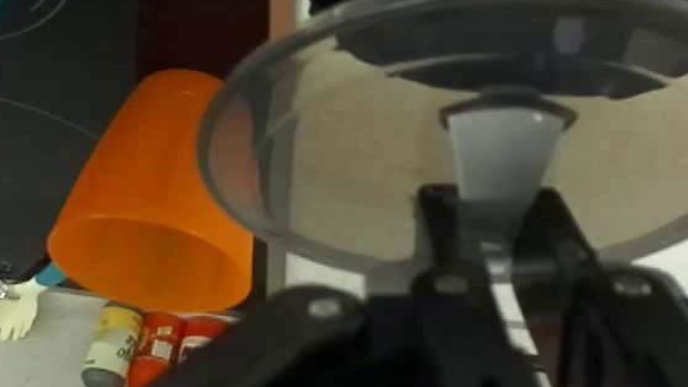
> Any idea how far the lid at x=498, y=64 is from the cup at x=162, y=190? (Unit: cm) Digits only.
20.6
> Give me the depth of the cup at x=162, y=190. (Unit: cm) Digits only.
32.2
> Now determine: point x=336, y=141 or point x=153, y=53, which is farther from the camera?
point x=153, y=53
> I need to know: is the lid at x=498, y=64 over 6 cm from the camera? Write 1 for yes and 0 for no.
1
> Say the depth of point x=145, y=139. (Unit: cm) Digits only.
34.1
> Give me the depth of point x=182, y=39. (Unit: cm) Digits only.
35.6
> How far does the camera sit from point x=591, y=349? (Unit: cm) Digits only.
12.8
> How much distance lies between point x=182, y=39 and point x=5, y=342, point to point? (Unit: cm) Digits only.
34.7
